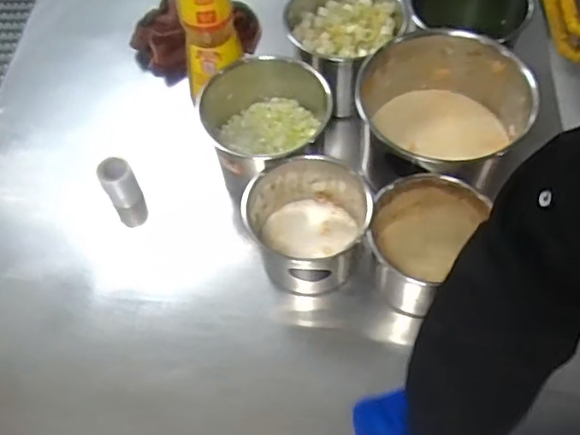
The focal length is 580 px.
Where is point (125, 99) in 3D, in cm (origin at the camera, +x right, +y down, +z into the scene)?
(-23.6, -16.6, 86.9)

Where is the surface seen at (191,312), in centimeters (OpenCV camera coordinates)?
(-11.1, 10.9, 65.7)

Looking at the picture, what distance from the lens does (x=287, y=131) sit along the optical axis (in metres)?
0.75

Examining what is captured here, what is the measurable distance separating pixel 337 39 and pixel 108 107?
0.34 m

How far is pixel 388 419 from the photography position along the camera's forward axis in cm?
57.3

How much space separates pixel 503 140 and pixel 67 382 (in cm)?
58.4

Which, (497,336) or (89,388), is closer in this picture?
(497,336)

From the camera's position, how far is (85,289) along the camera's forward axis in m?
0.68

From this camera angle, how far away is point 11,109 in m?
0.86

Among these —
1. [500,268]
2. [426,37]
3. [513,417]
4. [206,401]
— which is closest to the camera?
[500,268]

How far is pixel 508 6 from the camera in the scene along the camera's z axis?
0.86 meters

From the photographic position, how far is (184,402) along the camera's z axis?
1.979 ft

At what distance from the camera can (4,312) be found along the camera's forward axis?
69.0cm

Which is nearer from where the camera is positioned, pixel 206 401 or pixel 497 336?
pixel 497 336

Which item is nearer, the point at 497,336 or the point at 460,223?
the point at 497,336

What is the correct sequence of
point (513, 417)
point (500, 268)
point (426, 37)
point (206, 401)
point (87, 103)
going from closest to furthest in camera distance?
1. point (500, 268)
2. point (513, 417)
3. point (206, 401)
4. point (426, 37)
5. point (87, 103)

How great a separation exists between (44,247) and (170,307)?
0.614 ft

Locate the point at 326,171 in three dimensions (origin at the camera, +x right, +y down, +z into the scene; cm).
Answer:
(4.2, -5.0, 66.7)

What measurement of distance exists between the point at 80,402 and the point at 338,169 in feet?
1.24

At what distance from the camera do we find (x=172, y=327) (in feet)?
2.13

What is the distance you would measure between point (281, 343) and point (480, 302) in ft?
0.86

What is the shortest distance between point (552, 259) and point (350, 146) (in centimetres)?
42.1

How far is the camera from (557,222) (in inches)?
15.66
